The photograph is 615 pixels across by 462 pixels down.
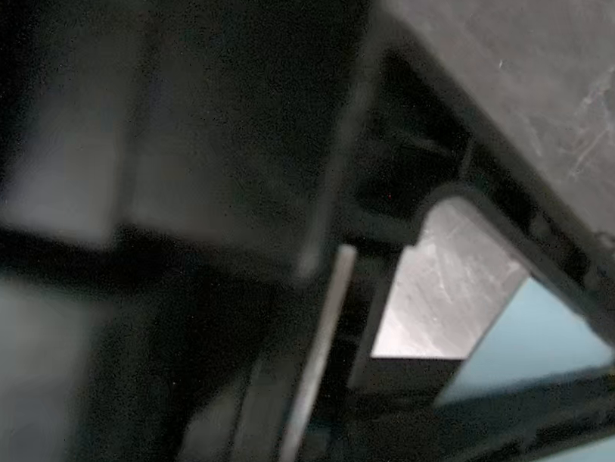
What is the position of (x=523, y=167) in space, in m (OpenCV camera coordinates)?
(0.026, -0.007, 0.058)

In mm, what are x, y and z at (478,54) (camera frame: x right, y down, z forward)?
(62, -58, 177)

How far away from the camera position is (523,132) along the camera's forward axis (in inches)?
6.75

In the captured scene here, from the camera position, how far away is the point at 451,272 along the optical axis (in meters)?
0.179

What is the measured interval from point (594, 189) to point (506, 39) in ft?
0.191

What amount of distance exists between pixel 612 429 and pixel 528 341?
0.067 feet

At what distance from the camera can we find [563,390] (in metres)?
0.077

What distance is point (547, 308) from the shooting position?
0.077 metres

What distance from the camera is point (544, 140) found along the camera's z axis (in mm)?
169

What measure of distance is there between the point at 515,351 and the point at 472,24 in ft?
0.439

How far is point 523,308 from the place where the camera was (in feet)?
0.255

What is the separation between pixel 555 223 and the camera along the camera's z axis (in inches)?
2.46

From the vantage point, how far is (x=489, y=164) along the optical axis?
58 mm

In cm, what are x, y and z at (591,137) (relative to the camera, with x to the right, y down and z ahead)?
(9.8, -3.0, 16.4)

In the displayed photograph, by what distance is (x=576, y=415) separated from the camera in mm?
74
